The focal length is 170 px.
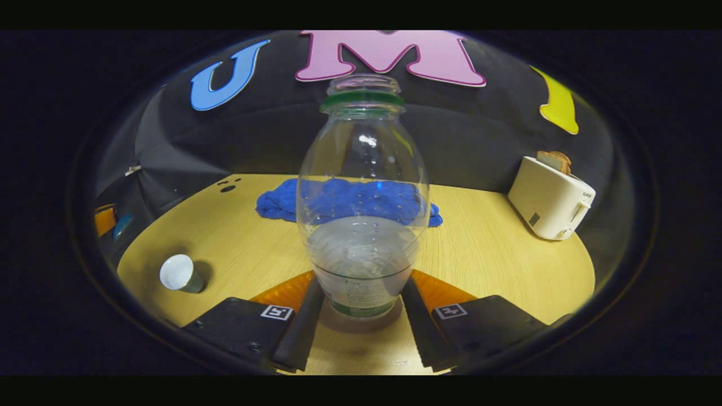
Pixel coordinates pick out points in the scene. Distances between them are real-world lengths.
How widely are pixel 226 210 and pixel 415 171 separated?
0.424m

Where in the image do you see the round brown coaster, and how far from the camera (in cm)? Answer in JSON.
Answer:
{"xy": [361, 323], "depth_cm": 13.5}

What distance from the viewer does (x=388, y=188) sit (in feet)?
0.231

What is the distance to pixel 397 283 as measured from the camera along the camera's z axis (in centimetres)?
9.6

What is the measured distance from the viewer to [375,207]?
0.236 ft

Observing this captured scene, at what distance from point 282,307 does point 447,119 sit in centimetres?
45.6

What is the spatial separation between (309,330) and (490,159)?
0.542 m

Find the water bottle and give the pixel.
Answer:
(362, 170)

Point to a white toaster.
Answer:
(555,194)

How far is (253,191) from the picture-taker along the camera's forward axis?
1.273 ft

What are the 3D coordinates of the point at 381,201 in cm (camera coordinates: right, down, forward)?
(0.8, -0.7, 7.1)

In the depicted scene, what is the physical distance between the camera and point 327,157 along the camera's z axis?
0.070 m

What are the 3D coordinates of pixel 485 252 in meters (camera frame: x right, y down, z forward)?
(0.196, 0.065, 0.206)

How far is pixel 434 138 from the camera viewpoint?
344mm

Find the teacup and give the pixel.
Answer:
(179, 273)

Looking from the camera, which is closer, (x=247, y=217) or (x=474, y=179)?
(x=247, y=217)

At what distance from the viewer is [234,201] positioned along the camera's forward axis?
13.58 inches

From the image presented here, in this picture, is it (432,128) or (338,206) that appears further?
(432,128)

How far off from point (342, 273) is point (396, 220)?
0.041 metres

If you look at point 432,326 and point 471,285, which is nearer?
point 432,326

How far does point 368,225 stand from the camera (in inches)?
2.92
